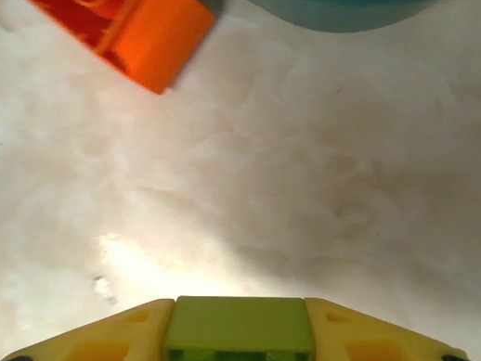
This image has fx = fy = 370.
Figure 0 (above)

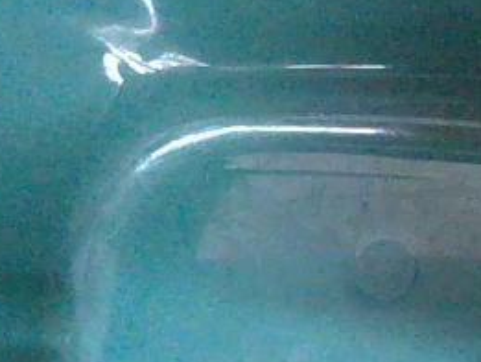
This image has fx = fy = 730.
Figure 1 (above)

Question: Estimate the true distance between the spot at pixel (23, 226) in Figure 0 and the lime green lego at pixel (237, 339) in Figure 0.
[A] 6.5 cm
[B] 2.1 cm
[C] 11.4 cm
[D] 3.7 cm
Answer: C

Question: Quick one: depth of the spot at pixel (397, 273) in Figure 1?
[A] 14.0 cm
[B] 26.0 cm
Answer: A

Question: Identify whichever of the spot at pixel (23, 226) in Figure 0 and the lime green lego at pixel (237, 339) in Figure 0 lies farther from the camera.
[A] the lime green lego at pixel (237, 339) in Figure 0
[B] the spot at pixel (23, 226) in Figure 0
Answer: B

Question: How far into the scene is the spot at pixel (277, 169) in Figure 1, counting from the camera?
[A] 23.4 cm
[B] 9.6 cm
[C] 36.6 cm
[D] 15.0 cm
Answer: D

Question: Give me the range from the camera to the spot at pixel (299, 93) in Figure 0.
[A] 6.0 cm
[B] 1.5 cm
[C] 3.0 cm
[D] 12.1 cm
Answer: D

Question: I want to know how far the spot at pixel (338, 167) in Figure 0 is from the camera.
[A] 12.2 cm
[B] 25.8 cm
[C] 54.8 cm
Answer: A

